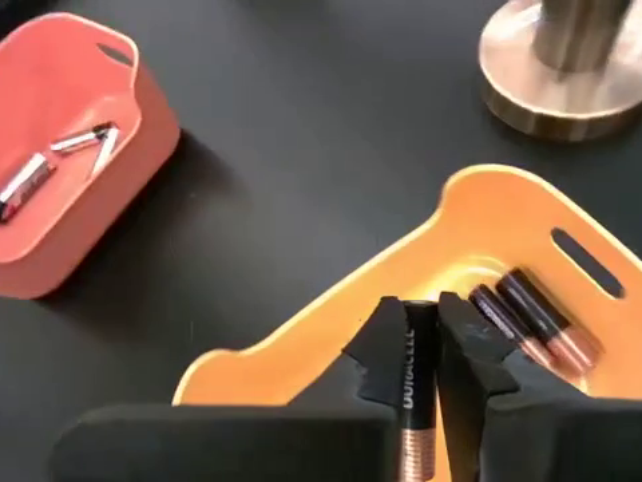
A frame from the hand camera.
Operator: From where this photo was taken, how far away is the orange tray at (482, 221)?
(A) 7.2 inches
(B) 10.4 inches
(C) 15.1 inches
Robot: A
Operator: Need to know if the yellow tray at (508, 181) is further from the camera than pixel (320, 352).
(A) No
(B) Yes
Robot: A
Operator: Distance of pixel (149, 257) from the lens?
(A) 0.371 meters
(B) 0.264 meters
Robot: B
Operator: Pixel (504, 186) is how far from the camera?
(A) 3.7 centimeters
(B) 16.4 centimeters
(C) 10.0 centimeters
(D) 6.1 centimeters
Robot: B
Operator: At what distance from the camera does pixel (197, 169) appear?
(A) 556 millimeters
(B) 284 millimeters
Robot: B
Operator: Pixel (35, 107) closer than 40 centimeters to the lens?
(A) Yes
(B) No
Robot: A
